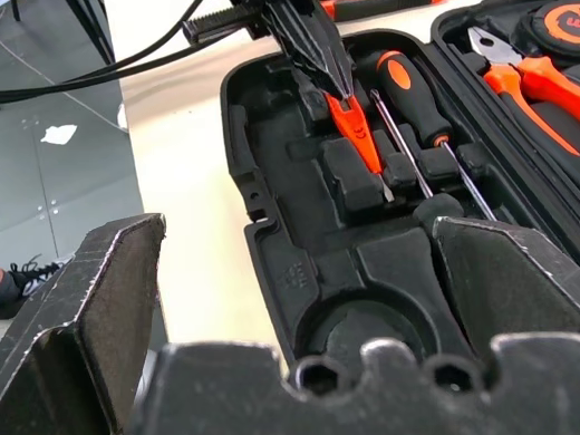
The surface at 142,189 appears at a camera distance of 11.1 inches.
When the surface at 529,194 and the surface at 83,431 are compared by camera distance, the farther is the surface at 529,194.
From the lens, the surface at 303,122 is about 11.4 inches away.
